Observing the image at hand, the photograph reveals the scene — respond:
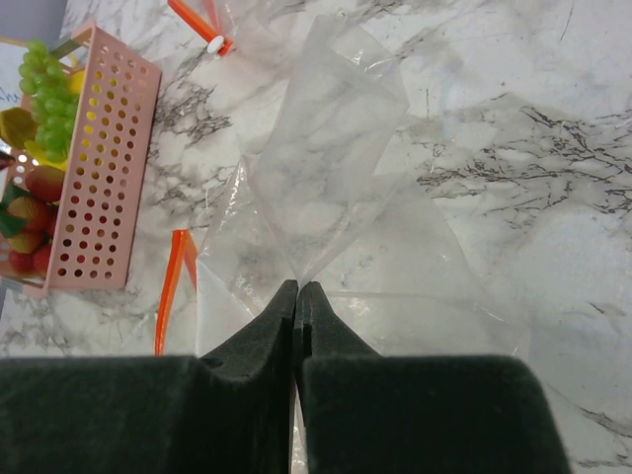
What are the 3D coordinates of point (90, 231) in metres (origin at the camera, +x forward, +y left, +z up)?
(0.406, 0.240, 0.008)

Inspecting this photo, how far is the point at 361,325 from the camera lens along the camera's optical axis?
0.844ft

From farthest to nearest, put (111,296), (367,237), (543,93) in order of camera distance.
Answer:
(111,296) → (367,237) → (543,93)

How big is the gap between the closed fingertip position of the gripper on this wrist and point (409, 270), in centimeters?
11.6

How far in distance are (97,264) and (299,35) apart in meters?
0.311

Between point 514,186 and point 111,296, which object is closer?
point 514,186

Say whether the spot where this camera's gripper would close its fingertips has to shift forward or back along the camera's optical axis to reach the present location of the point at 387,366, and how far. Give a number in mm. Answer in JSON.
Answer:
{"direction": "back", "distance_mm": 115}

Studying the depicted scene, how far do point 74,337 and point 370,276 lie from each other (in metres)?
0.443

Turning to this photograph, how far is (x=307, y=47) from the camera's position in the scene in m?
0.324

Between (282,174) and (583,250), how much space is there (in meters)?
0.209

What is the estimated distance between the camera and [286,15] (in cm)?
34.9

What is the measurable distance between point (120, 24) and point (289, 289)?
0.612m

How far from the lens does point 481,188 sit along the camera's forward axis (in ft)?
0.739

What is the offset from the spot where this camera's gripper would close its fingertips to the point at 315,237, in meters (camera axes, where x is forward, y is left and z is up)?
(0.135, -0.005, 0.019)

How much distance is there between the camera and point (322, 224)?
0.933 feet

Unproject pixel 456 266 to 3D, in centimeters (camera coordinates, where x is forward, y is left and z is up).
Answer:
(22.8, -8.2, -1.6)

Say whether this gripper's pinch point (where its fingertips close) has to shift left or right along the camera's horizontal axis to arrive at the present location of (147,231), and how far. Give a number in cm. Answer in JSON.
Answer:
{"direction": "left", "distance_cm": 18.4}

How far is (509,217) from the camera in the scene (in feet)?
0.703

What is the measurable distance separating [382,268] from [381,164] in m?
0.071

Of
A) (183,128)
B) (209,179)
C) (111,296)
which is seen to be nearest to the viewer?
(209,179)

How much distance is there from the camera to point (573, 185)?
19.8cm

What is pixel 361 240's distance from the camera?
268 millimetres

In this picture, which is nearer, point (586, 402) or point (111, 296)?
point (586, 402)

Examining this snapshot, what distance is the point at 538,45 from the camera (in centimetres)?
21.8

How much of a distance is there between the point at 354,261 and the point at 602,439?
6.31 inches

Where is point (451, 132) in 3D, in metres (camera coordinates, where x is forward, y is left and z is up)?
(0.241, -0.083, 0.066)

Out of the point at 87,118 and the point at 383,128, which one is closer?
the point at 383,128
